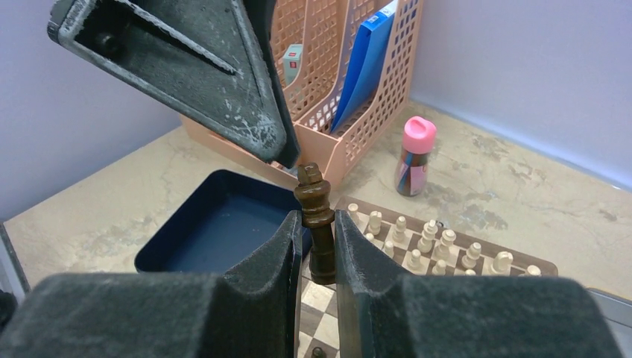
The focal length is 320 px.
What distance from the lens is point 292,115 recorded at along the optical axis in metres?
0.620

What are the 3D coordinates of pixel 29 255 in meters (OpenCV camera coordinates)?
(-0.437, 0.106, 0.478)

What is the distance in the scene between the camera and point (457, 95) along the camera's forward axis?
63.4cm

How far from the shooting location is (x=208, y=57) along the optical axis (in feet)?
0.395

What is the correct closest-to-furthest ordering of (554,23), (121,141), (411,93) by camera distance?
(554,23) → (121,141) → (411,93)

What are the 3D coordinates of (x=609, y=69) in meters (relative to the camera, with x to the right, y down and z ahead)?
(0.404, -0.161, 0.450)

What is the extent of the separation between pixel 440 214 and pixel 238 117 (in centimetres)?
42.2

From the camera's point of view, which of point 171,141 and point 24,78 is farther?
point 171,141

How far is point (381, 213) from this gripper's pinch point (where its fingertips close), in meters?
0.323

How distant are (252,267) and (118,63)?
0.307 feet

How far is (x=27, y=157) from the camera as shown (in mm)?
530

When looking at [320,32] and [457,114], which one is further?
[457,114]

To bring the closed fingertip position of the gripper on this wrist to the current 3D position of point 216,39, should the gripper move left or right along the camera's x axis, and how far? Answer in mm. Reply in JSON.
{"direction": "left", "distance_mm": 38}

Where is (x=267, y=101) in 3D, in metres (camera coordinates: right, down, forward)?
(-0.021, -0.032, 0.124)

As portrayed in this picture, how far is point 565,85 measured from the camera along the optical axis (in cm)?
49.7

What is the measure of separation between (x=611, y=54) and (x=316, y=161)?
0.441 meters

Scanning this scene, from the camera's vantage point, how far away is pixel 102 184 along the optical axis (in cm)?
56.8

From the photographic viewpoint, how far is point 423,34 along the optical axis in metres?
0.612

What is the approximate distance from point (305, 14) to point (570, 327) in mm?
610

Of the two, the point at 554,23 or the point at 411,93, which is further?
the point at 411,93

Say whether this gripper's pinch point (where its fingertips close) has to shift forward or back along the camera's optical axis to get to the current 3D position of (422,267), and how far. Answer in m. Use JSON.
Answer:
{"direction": "forward", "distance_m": 0.250}

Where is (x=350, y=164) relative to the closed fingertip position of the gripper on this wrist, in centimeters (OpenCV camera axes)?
(4.9, -4.8, 39.1)

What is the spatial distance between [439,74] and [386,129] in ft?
0.509

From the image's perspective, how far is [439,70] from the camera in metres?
0.631

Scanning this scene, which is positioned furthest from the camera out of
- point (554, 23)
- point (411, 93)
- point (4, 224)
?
point (411, 93)

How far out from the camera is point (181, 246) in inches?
18.45

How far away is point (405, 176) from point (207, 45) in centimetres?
39.8
